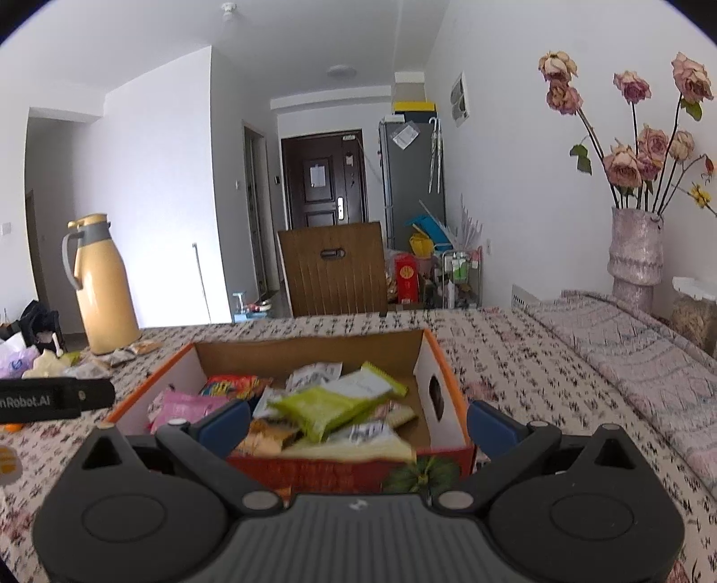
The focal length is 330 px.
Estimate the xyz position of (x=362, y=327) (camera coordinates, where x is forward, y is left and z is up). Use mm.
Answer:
(646, -6, -6)

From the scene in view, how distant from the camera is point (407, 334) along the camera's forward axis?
1.390 feet

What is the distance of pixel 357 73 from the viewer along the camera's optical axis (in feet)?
10.526

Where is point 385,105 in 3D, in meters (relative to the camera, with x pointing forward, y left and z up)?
(3.966, -0.362, 3.081)

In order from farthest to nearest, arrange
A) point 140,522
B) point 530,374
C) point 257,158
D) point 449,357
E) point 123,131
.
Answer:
point 257,158, point 123,131, point 449,357, point 530,374, point 140,522

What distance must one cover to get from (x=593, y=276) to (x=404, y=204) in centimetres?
232.5

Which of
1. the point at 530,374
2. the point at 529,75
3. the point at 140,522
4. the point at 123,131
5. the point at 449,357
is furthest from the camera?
the point at 123,131

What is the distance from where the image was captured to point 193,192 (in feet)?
8.113

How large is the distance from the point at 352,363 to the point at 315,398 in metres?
0.153

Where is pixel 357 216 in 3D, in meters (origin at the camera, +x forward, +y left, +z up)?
(4.624, 0.036, 1.536)

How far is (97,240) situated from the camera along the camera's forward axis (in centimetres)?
55.0

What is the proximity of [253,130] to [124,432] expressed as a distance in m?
3.990

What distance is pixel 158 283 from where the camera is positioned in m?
2.750

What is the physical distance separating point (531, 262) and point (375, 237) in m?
0.684

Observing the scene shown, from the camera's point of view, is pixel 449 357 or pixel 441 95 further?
pixel 441 95

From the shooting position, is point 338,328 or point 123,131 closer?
point 338,328

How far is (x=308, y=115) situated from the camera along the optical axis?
4060mm

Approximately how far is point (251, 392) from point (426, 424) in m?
0.201

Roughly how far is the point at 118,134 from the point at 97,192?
0.628m

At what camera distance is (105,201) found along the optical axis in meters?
2.451

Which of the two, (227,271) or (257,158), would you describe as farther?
(257,158)

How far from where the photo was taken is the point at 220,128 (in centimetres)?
246.7

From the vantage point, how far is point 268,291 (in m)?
3.931
